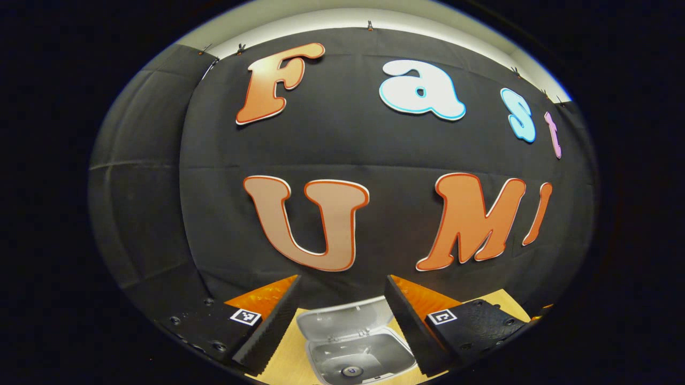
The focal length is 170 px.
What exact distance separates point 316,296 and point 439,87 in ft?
2.762

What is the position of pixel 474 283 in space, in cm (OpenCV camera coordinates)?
(52.1, 38.4, 44.4)

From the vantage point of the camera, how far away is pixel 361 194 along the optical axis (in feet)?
1.138

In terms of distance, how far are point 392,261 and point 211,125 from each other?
0.710 m

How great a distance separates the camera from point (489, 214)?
0.346 metres

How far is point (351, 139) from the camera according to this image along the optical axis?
0.362m

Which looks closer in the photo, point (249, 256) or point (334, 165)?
point (334, 165)

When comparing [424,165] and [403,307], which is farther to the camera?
[424,165]

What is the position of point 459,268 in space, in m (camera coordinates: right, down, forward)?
(0.383, 0.263, 0.419)

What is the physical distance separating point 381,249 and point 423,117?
1.269 feet

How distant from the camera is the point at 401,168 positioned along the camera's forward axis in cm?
36.3

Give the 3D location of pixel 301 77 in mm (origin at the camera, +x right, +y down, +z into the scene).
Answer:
(-109, -359, 339)

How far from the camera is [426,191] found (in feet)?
1.205

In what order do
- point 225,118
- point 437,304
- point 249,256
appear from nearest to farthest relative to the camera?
point 437,304 < point 225,118 < point 249,256

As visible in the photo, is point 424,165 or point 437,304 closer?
point 437,304

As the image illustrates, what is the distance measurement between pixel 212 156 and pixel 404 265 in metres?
0.663

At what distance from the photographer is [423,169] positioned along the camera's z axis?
35.9 cm

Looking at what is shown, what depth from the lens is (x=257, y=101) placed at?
363 millimetres

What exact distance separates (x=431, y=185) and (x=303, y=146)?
12.45 inches

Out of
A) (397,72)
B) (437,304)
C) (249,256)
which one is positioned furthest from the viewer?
(249,256)

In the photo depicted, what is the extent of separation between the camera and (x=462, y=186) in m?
0.345

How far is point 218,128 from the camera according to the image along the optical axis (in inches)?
15.00

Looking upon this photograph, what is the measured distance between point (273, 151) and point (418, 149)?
0.344 meters
